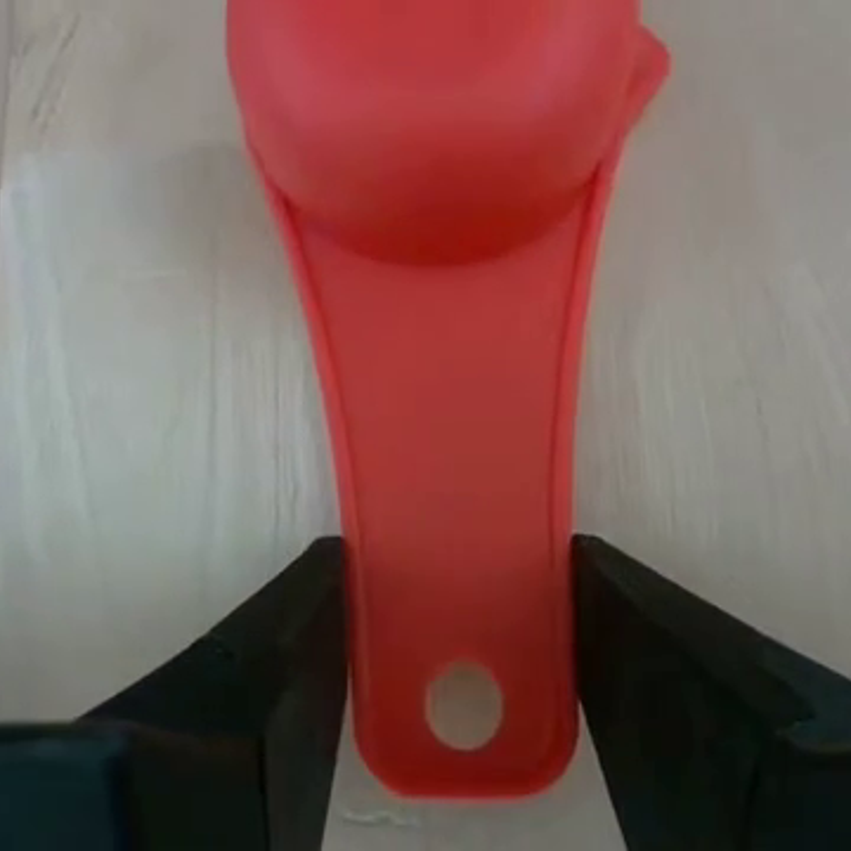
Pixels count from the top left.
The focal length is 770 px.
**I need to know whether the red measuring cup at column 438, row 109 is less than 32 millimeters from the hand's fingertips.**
Nope.

